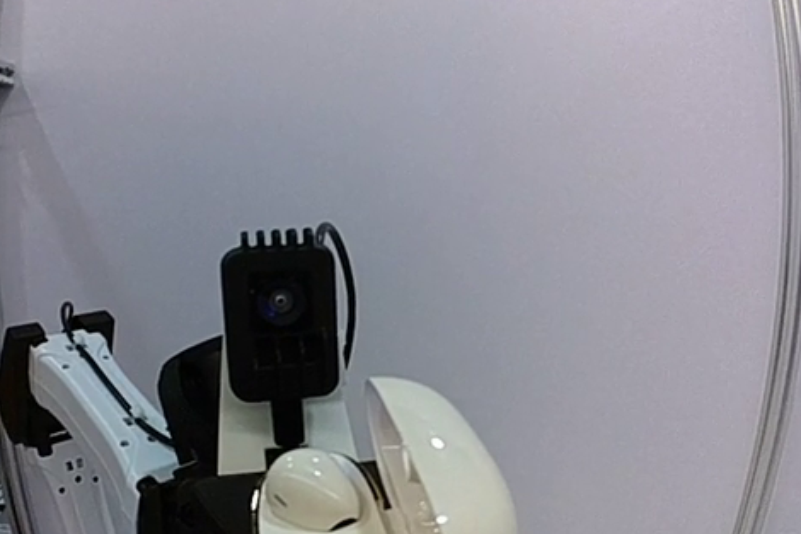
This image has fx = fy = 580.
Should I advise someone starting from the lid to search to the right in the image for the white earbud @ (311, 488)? No
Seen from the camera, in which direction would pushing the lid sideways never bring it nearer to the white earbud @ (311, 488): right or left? Right
